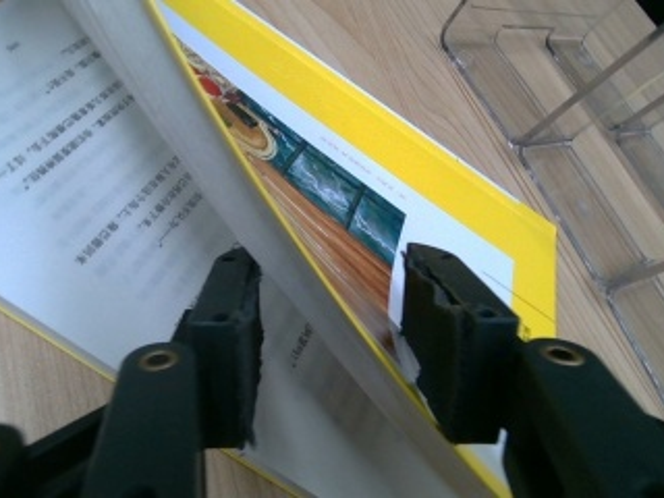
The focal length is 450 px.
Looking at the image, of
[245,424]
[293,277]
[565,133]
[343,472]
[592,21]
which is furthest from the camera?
[592,21]

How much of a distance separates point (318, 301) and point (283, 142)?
93 millimetres

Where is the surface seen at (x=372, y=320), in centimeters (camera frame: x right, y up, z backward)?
(1.1, -2.0, -12.9)

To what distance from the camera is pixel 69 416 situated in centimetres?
11.0

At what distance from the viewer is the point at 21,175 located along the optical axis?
130 millimetres

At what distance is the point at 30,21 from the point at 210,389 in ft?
0.53

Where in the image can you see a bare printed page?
[13,177]

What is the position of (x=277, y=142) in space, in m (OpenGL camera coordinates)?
(-0.021, 0.041, -0.170)

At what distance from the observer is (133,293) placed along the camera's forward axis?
0.426ft

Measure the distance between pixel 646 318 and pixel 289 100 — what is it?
0.647 ft

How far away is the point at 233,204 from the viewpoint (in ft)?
0.33

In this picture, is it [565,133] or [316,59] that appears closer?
[316,59]

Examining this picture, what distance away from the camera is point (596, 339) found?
0.21 meters

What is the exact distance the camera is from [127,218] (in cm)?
13.9

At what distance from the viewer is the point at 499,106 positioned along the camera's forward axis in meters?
0.26

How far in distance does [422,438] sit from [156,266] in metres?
0.09

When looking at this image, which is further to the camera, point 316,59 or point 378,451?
point 316,59

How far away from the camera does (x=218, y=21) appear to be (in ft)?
0.62
